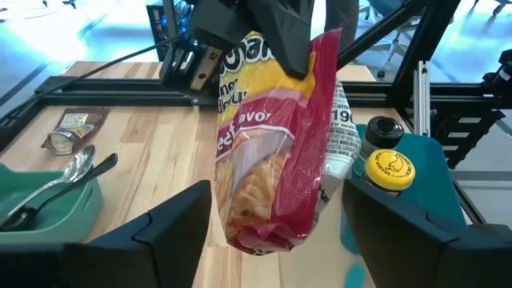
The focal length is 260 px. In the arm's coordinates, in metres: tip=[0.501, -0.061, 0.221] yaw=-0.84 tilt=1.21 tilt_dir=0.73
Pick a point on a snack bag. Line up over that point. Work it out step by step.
Snack bag: pixel (274, 106)
Spot straight below the gripper: (281, 191)
Error right in the picture ≈ -0.003 m
Error up in the picture ≈ 0.024 m
Picture right, in the arm's axes = (cos(yaw), sin(yaw)) = (cos(-0.84), sin(-0.84)) = (0.667, -0.745)
Picture up, in the arm's axes = (-sin(yaw), cos(yaw)) = (0.745, 0.667)
Move = error right · picture right + error up · picture up = -0.003 · (0.667, -0.745) + 0.024 · (0.745, 0.667) = (0.016, 0.018) m
Goal = tip + move = (0.501, -0.061) + (0.016, 0.018) = (0.517, -0.043) m
Distance to move = √(0.016² + 0.018²) = 0.024 m
Lined up before moving (within 0.02 m)? 0.024 ≥ 0.02, so no
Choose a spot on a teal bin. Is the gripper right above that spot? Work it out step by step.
Teal bin: pixel (66, 218)
Spot straight below the gripper: (281, 191)
Error right in the picture ≈ -0.217 m
Error up in the picture ≈ 0.089 m, ignoring height (the point only appears below the landing spot because of the viewpoint)
Picture right, in the arm's axes = (cos(yaw), sin(yaw)) = (cos(-0.84), sin(-0.84)) = (0.667, -0.745)
Picture up, in the arm's axes = (-sin(yaw), cos(yaw)) = (0.745, 0.667)
Move = error right · picture right + error up · picture up = -0.217 · (0.667, -0.745) + 0.089 · (0.745, 0.667) = (-0.078, 0.221) m
Goal = tip + move = (0.501, -0.061) + (-0.078, 0.221) = (0.423, 0.160) m
Distance to move = √((-0.078)² + 0.221²) = 0.234 m
Lined up (within 0.02 m)? 0.234 ≥ 0.02, so no
